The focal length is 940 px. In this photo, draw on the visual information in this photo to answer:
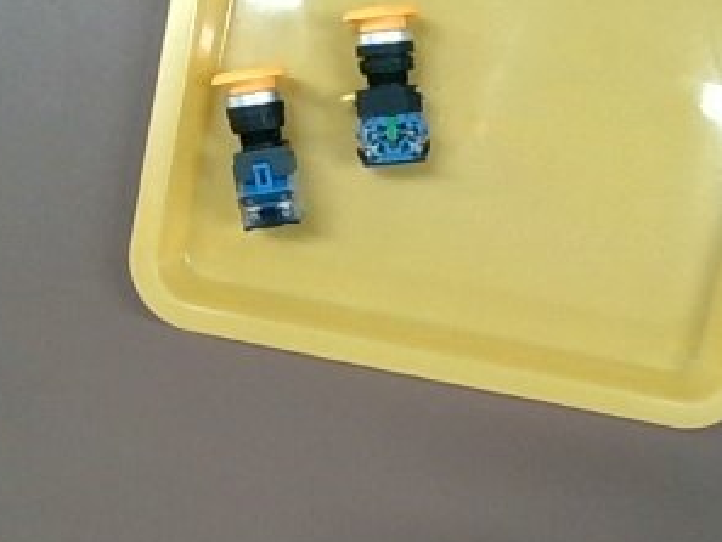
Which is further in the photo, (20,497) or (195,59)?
(20,497)

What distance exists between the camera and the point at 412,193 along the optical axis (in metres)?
0.506

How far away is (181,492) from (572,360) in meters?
0.230

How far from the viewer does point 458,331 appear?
513mm

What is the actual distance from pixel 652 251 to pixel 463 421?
0.453 ft

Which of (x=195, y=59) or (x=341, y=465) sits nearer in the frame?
(x=195, y=59)

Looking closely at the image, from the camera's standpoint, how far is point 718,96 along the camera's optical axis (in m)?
0.496

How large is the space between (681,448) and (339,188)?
237 millimetres

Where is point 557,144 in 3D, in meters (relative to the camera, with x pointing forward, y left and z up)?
(0.501, -0.104, 0.067)

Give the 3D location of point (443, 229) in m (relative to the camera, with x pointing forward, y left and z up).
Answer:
(0.508, -0.044, 0.022)

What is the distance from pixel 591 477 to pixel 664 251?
131 millimetres

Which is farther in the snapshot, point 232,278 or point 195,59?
point 232,278

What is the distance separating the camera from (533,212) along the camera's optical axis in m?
0.506

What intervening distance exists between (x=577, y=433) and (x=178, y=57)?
0.292 m

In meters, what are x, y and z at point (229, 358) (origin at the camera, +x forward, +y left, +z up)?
(0.519, 0.072, -0.049)

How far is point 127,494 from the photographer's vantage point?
0.530 metres

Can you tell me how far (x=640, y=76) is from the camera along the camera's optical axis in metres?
0.495

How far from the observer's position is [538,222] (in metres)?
0.506

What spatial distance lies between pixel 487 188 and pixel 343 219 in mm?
78

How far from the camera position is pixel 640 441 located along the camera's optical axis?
1.699 ft

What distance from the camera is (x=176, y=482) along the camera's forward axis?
1.732 ft
